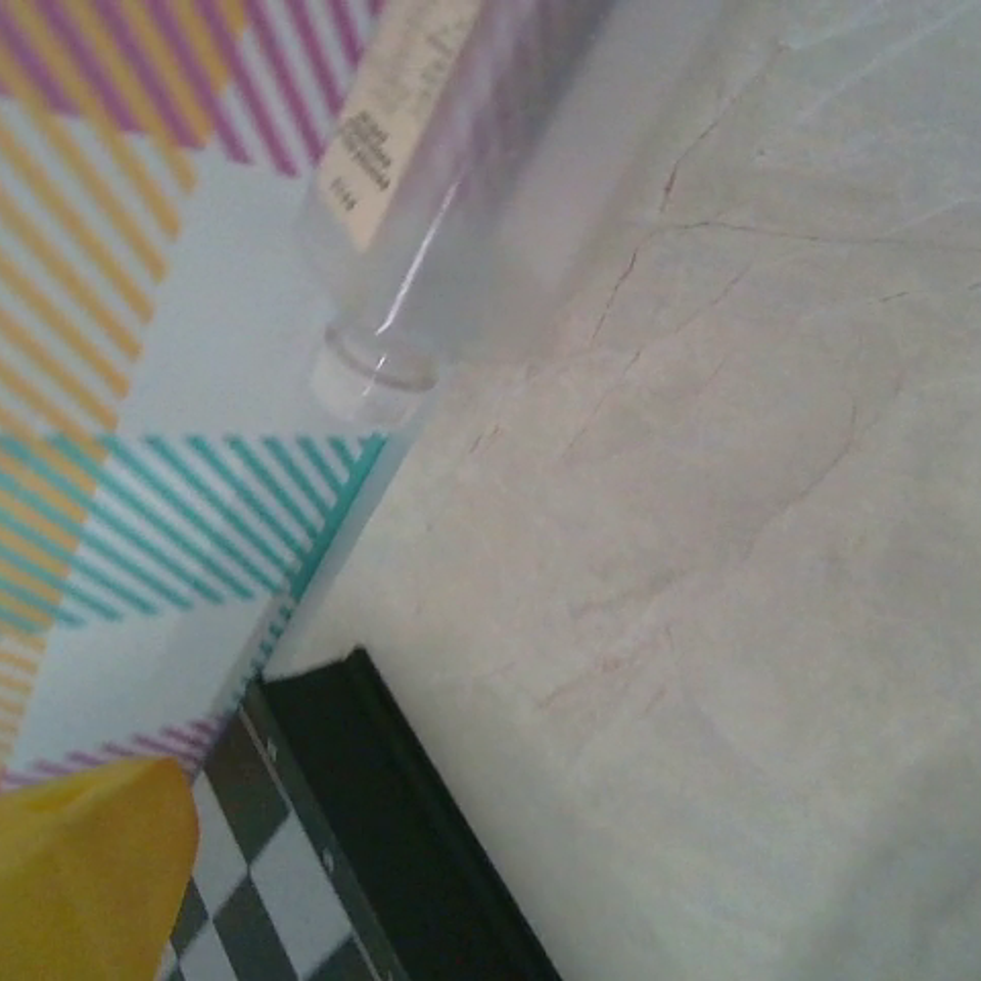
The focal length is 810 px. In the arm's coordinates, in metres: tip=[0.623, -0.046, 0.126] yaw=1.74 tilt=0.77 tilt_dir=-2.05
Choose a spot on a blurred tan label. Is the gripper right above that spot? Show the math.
Blurred tan label: pixel (395, 113)
Going straight down, the gripper lands at: (881, 641)
Error right in the image: about -0.082 m
Error up in the image: about 0.115 m
Image right, in the arm's axes = (cos(yaw), sin(yaw)) = (cos(1.74), sin(1.74)) = (-0.168, 0.986)
Image up, in the arm's axes = (-sin(yaw), cos(yaw)) = (-0.986, -0.168)
Move = error right * image right + error up * image up = -0.082 * (-0.168, 0.986) + 0.115 * (-0.986, -0.168) = (-0.100, -0.100) m
New position = tip + move = (0.623, -0.046) + (-0.100, -0.100) = (0.523, -0.146) m
Length of the move = sqrt((-0.100)^2 + (-0.100)^2) = 0.141 m
Lined up (within 0.02 m)? 0.141 >= 0.02, so no
